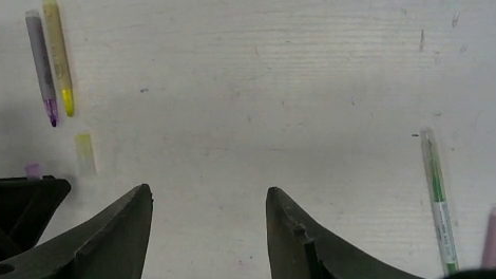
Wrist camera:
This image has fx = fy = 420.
(1) Robot, how far are your fingertips from the pink pen at (495, 237) in millimetres? Digits only.
Solution: 262
(2) Report the distance the yellow cap lies ahead of the fingertips along the gripper's heading. I need it in millimetres. Digits only.
Solution: 159
(3) Work out how far left or right the yellow pen at (59, 70) is from the claw. I need it in millimetres.
Solution: left by 143
(4) Robot, how far forward along the approach axis is the green pen at (438, 202) from your fingertips in millimetres? Digits only.
Solution: 85
(5) In the left-right direction, how far is the green pen at (438, 202) from the fingers in millimetres?
Solution: right by 167
(6) Along the direction of approach, how far does the yellow pen at (59, 70) lie ahead of the tips in millimetres? Digits only.
Solution: 206
